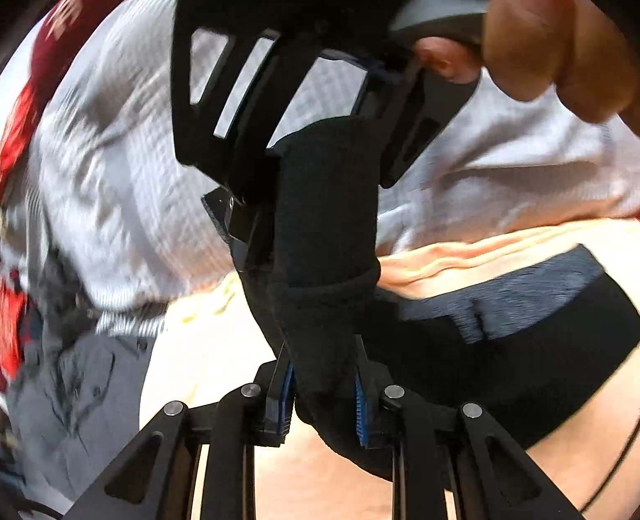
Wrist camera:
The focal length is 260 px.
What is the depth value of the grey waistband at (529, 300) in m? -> 0.20 meters
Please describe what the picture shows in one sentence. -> A black gripper, with a person's fingers visible at the upper right, grasps a black fabric item with a grey band above an assortment of cloth and clothing.
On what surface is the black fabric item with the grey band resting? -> A peach-coloured cloth
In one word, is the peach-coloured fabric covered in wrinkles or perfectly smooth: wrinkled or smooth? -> Wrinkled
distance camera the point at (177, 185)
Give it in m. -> 0.27 meters
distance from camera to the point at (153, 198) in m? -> 0.28 meters
